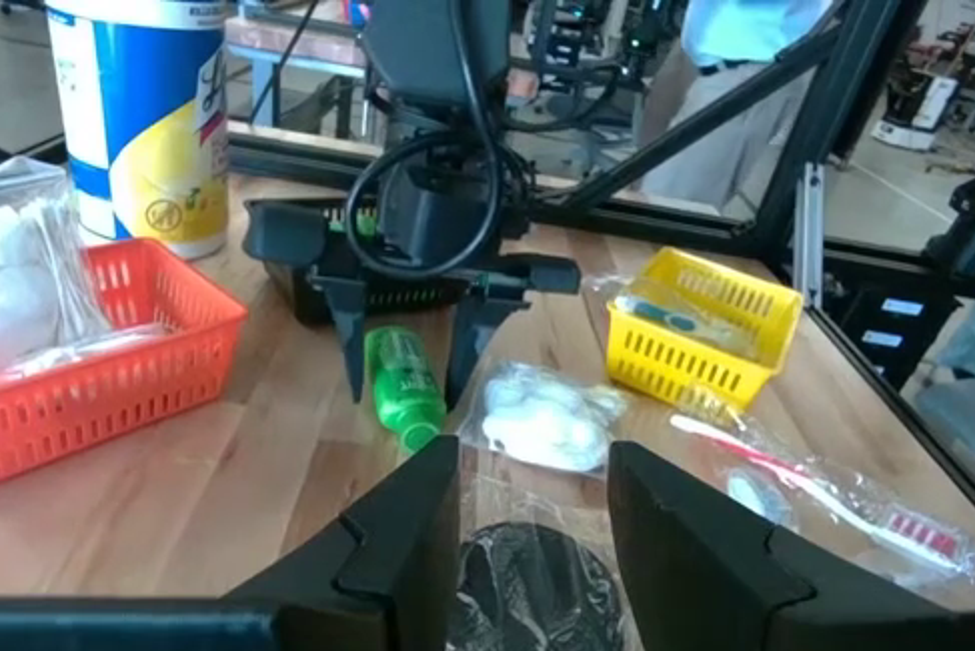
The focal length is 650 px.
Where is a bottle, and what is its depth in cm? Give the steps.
Pixel: (405, 385)
Edges: (370, 398), (436, 376)
Span in pixels = √((436 − 370)² + (398 − 376)²) = 70 px
True span ≈ 4.0 cm
Depth = focal length × true span ÷ span in pixels = 650 × 4.0 ÷ 70 = 37.1 cm
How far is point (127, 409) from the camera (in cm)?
31.8
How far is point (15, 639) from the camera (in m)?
0.04
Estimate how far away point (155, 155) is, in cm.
43.9
